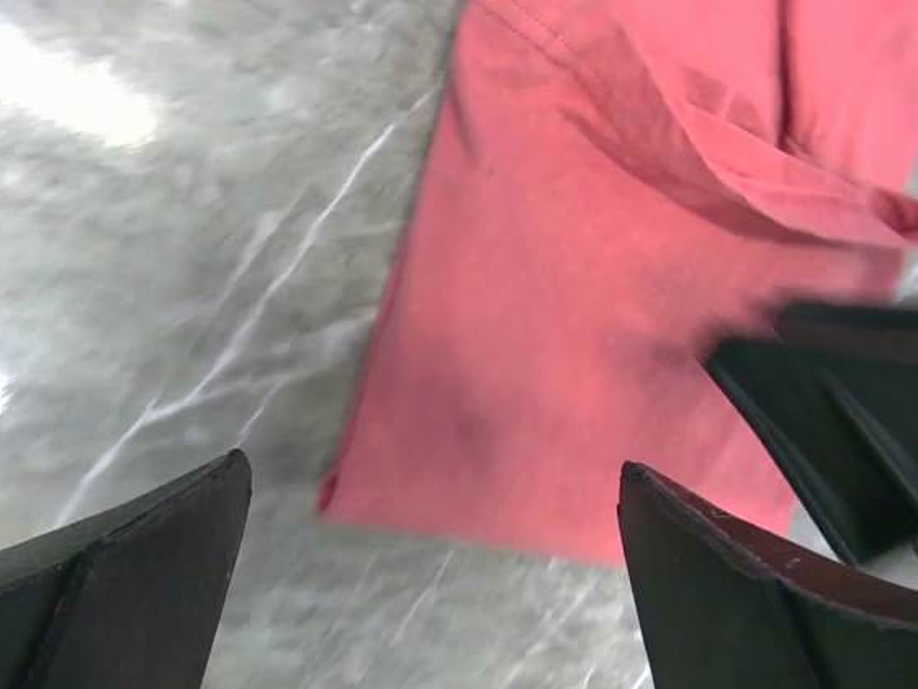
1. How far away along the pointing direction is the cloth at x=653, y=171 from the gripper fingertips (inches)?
5.6 in
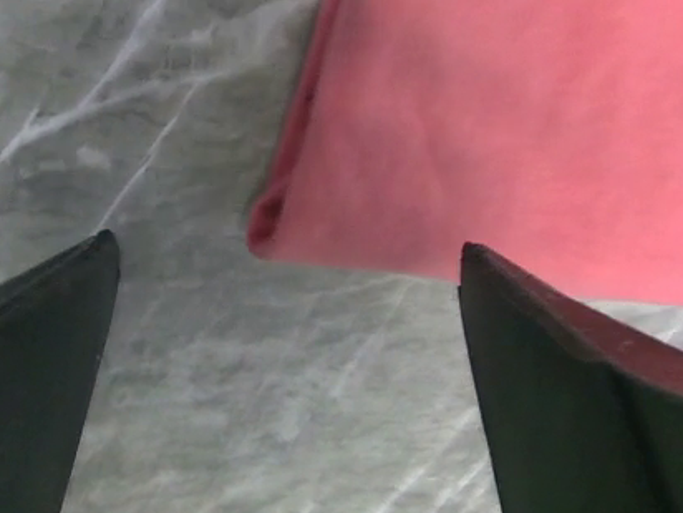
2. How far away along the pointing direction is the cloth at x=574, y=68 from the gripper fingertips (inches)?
2.9 in
